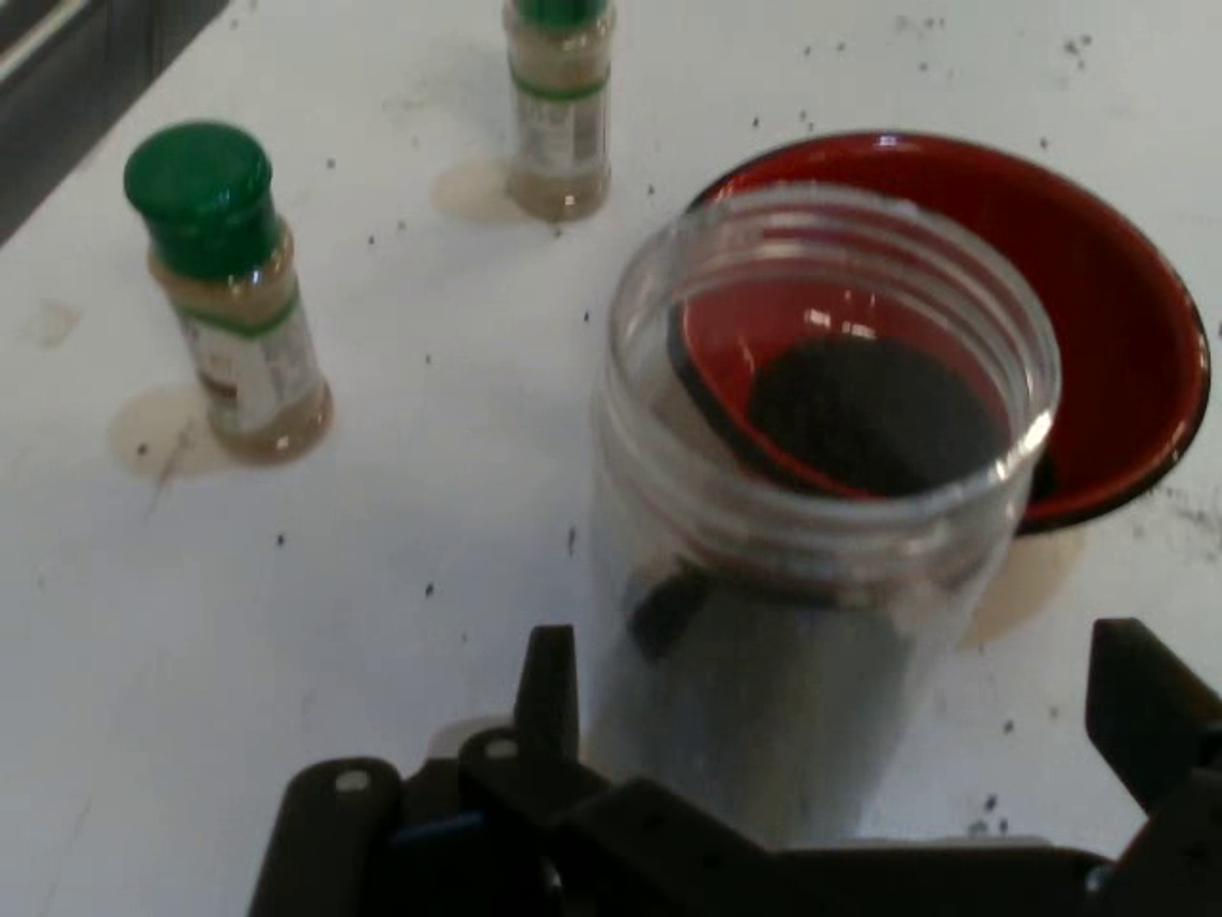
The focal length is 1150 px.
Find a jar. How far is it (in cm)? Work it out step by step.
Position in the image: (197, 180)
Endpoints: (174, 309), (295, 272)
Size in the image = √((295 − 174)² + (309 − 272)²) = 127 px
Physical size ≈ 3.3 cm
Distance from the camera = focal length × physical size / size in the image = 1150 × 3.3 / 127 = 29.9 cm
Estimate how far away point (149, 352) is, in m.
0.389
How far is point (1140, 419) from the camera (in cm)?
32.7
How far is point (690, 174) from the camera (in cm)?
45.2
